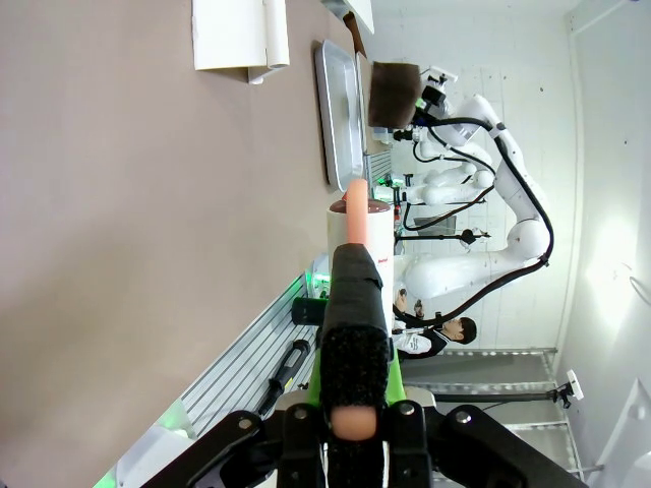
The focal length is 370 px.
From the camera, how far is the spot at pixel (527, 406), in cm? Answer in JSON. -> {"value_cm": 307.2}
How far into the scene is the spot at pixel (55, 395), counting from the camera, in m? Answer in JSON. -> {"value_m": 0.208}
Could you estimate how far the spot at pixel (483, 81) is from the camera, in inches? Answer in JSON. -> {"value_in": 129.2}
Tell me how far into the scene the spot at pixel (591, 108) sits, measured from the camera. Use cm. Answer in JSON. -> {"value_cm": 268.6}
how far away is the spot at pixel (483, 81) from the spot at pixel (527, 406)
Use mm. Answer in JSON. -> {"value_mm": 3311}
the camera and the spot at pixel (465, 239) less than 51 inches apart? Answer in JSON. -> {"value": false}
